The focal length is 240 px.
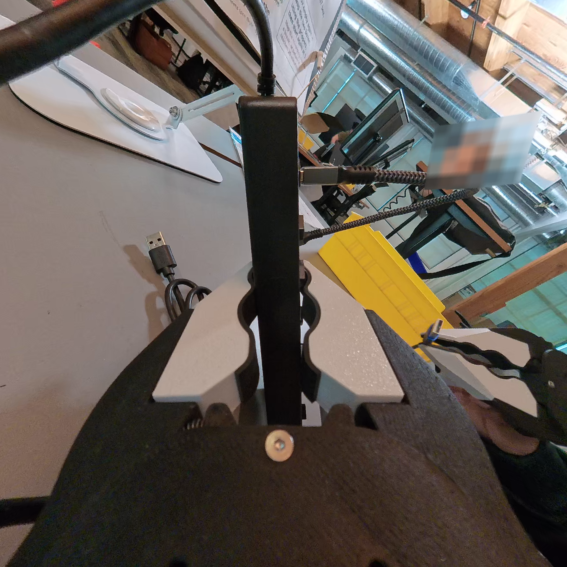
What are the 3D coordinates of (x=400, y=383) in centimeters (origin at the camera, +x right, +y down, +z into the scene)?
(3.3, 2.8, 6.7)

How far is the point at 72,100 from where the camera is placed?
0.761ft

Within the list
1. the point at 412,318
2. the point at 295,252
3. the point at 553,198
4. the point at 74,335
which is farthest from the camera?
the point at 553,198

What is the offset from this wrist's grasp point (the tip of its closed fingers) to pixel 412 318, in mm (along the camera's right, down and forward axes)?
(223, 75, 259)

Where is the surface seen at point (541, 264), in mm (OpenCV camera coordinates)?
(2315, -168, 2135)

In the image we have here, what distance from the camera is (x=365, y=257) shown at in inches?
17.14

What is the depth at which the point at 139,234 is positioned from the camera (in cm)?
19.0

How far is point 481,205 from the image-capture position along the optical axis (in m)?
1.420

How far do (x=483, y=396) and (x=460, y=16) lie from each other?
6.103 metres

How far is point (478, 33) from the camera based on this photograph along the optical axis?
366.8 centimetres

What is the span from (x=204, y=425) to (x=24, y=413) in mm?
86

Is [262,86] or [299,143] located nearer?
[262,86]

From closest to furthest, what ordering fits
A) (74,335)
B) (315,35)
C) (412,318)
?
(74,335), (315,35), (412,318)

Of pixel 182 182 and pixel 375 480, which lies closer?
pixel 375 480

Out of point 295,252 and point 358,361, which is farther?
point 295,252

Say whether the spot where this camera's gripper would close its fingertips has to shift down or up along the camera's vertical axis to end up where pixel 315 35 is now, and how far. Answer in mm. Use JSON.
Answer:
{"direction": "up", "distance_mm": 288}

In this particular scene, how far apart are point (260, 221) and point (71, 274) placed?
122 millimetres

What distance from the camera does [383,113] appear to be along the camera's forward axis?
42.53 inches

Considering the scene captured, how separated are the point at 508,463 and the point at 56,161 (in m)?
0.501

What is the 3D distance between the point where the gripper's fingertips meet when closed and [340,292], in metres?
0.058

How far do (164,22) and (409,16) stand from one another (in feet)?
12.533

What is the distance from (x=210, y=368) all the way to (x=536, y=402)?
282mm

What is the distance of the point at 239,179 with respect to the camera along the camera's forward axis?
1.448 feet

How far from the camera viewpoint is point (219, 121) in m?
2.340

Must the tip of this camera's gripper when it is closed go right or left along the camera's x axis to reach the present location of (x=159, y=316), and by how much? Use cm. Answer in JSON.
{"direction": "left", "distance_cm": 8.2}

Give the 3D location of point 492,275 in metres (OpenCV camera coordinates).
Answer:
(4.078, -0.164, 4.649)

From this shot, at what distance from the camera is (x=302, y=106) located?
323 millimetres
